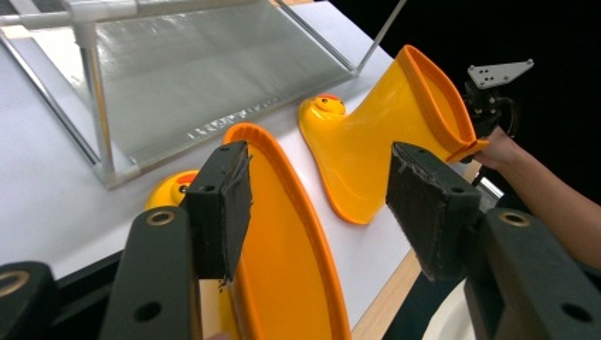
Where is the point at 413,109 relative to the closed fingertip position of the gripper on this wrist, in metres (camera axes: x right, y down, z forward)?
(0.099, -0.064, 0.181)

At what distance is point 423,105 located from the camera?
0.282m

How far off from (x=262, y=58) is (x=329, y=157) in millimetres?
233

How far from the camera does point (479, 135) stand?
45.4 cm

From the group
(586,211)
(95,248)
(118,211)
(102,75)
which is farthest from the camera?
(586,211)

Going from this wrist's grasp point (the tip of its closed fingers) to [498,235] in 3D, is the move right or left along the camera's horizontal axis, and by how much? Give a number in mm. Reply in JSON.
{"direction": "right", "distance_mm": 32}

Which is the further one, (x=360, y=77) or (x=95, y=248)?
(x=360, y=77)

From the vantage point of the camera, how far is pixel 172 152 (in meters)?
0.350

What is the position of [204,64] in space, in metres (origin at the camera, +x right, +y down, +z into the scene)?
(-0.142, -0.158, 0.461)

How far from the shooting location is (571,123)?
32.70 inches

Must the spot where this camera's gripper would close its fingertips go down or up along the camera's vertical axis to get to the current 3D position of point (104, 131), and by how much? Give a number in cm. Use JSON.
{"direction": "up", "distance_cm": 3.8}

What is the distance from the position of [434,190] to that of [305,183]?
327mm

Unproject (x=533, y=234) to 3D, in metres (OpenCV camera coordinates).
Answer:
(0.050, 0.014, 0.065)

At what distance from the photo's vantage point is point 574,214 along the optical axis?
48.3 cm

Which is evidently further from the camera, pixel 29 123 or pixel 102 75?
pixel 102 75

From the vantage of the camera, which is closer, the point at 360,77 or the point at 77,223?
the point at 77,223

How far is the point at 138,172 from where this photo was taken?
1.058 ft

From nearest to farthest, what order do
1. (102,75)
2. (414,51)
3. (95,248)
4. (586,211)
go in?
(95,248)
(414,51)
(102,75)
(586,211)

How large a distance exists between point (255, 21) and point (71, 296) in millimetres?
604

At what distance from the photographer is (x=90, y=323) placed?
2.46 inches

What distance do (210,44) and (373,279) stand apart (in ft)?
1.391

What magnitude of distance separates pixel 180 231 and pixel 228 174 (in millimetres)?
23

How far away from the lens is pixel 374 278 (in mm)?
364

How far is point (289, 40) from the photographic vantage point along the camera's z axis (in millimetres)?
592

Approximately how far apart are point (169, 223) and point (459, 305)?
1.549ft

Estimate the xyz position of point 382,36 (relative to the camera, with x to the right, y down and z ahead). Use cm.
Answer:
(15.2, -24.5, 56.1)

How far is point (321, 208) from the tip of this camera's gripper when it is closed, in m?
0.283
